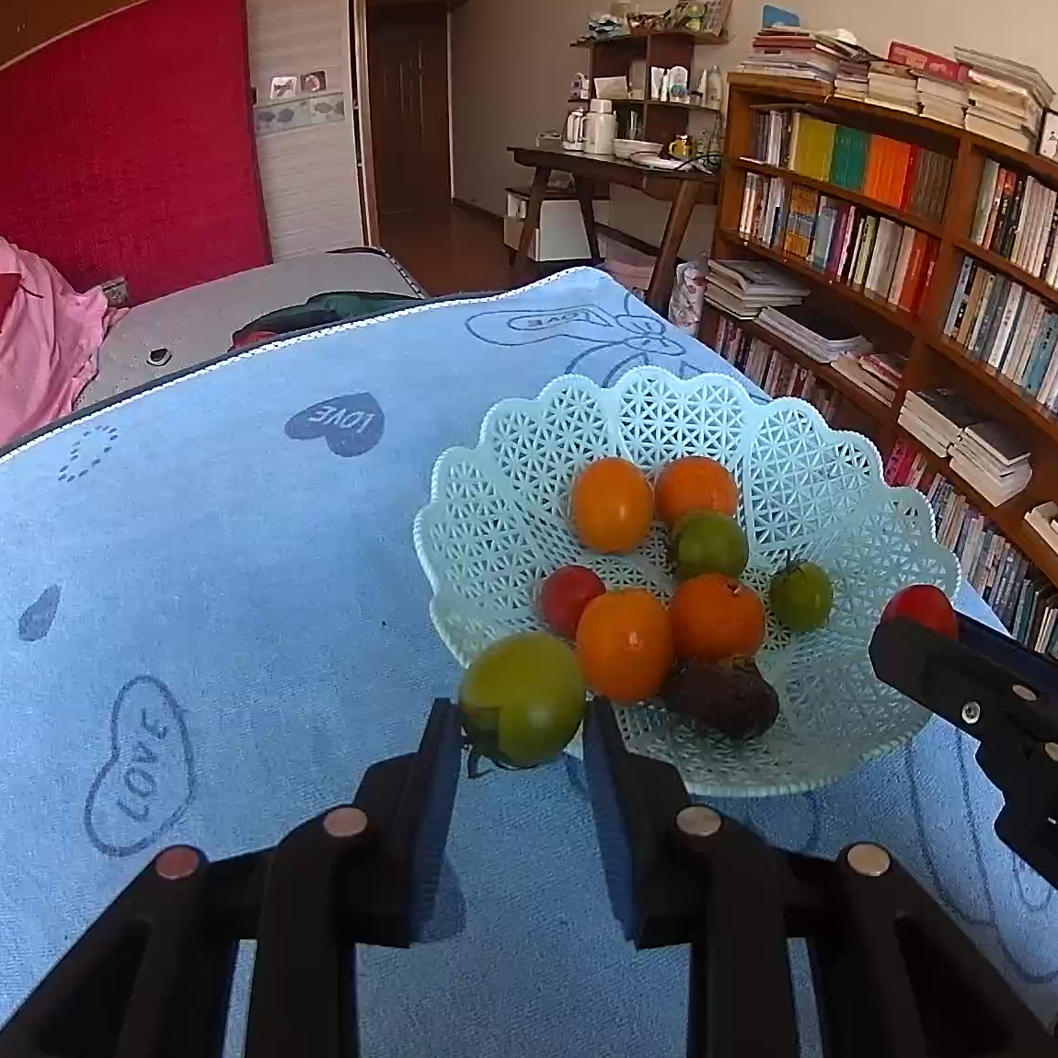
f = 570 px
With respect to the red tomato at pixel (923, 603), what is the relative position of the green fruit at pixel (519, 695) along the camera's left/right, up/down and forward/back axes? 11.2 cm left, 1.6 cm down, 1.5 cm back
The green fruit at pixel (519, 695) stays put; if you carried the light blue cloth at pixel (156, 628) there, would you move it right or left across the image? right
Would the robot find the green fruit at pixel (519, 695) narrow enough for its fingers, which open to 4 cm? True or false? true
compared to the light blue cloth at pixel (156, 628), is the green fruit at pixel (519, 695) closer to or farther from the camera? closer
